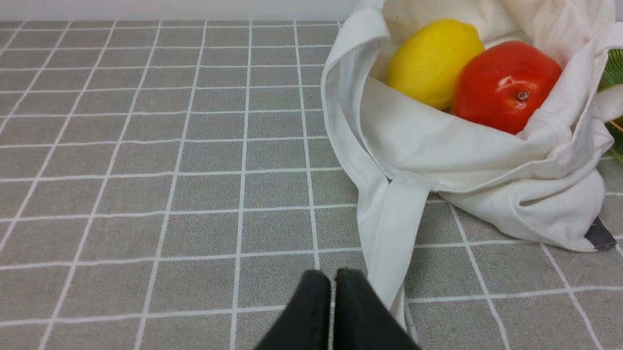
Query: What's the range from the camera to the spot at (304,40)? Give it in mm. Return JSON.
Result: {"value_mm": 516}
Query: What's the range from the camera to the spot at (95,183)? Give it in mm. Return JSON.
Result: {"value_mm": 345}
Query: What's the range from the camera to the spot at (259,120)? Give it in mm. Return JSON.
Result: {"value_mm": 406}
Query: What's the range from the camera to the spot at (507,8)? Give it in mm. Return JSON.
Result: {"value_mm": 400}
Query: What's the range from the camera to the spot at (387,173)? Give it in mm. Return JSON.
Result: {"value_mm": 313}
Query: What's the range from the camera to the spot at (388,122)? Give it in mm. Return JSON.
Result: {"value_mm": 349}
